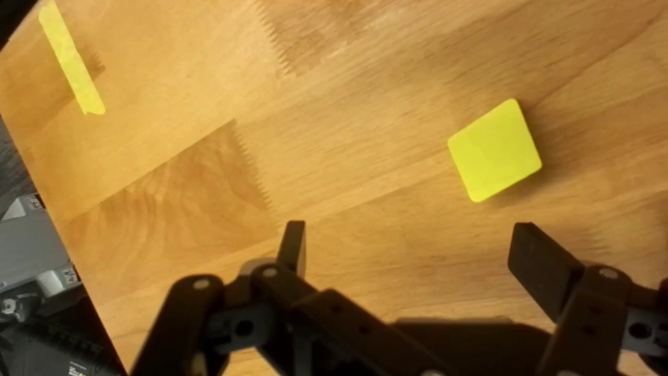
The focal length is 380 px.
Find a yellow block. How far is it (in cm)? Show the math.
Pixel: (495, 151)
Opposite edges: (477, 120), (512, 184)
Size in pixels = √((512 − 477)² + (184 − 120)²) = 73 px
Real size ≈ 2.8 cm
Depth = focal length × real size / size in pixels = 380 × 2.8 / 73 = 14.6 cm
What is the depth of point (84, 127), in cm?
29.9
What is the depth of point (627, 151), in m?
0.157
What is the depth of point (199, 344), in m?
0.086
